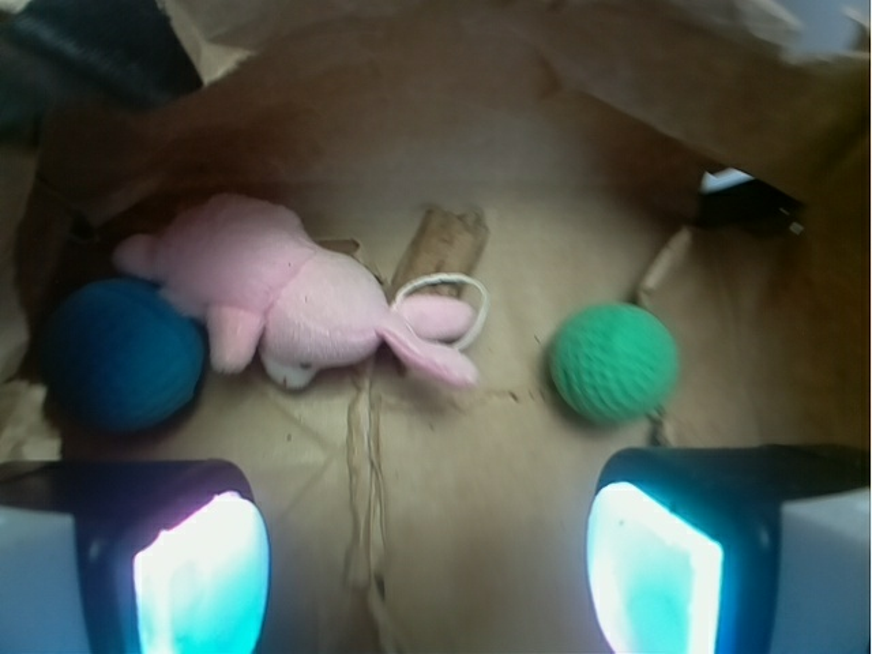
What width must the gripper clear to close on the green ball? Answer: 0.038 meters, roughly.
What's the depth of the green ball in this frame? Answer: Maybe 0.134 meters.
